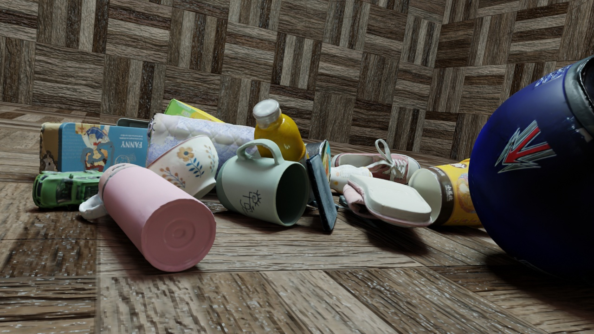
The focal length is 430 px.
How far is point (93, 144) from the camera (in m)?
0.653
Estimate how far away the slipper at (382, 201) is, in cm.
64.5
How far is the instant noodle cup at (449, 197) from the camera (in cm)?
70.3
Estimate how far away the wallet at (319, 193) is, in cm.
60.3
